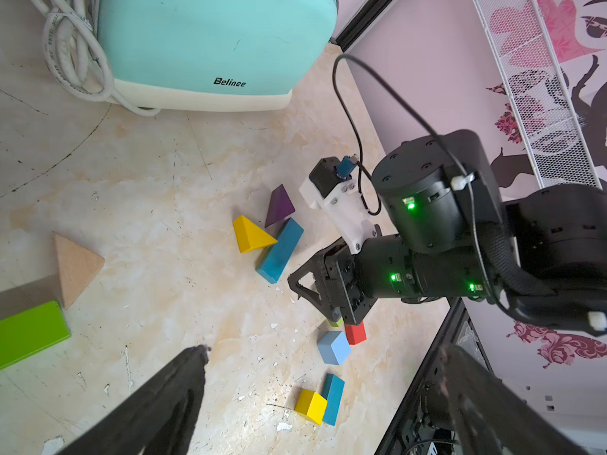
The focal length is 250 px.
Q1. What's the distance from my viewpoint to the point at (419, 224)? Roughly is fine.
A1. About 17cm.

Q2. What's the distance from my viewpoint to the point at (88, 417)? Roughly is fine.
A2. About 22cm.

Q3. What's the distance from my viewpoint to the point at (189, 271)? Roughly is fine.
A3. About 29cm.

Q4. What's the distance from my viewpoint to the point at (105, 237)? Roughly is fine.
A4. About 25cm.

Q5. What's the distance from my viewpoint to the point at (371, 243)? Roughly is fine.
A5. About 24cm.

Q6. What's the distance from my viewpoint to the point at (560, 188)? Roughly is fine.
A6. About 17cm.

